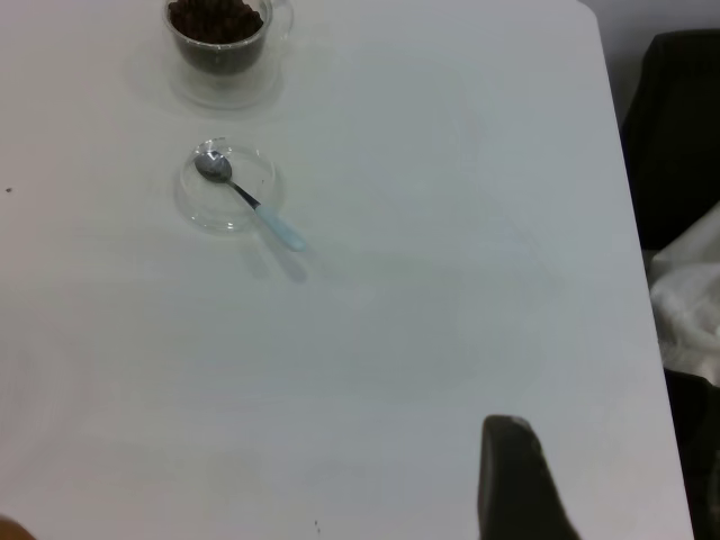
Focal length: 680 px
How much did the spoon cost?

Can't tell from the photo.

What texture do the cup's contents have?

Rough and lumpy.

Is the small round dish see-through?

Yes, the small round dish is see-through.

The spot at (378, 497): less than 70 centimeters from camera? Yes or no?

yes

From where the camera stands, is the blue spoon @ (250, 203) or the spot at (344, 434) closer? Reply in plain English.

Pretty sure it's the spot at (344, 434).

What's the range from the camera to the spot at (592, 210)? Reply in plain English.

I'd estimate 58.9 centimeters.

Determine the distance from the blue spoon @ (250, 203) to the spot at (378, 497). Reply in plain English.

Looks like 25.1 centimeters.

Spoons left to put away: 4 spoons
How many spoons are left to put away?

There are 4 spoons left to put away.

